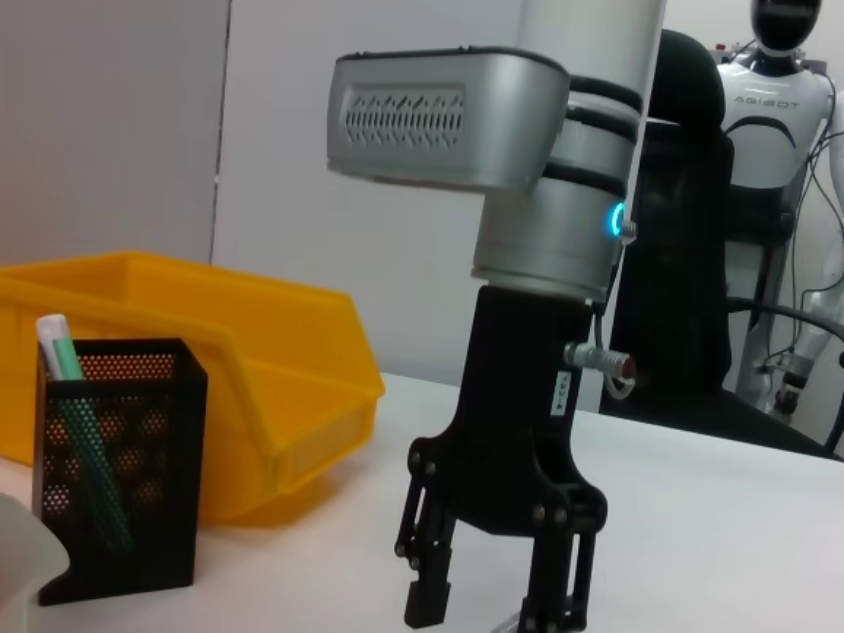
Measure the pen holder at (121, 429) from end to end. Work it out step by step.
Actual span ≈ 12.7 cm
Edges: (114, 595), (123, 341)
Span in the image = √((123 − 114)² + (595 − 341)²) = 254 px
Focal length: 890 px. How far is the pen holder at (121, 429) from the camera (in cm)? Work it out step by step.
Depth = focal length × actual span / span in the image = 890 × 12.7 / 254 = 44.5 cm
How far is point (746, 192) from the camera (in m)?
2.308
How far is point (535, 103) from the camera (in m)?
0.291
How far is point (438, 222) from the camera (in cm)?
85.7
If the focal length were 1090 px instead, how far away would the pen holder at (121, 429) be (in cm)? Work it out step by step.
Depth = focal length × actual span / span in the image = 1090 × 12.7 / 254 = 54.5 cm
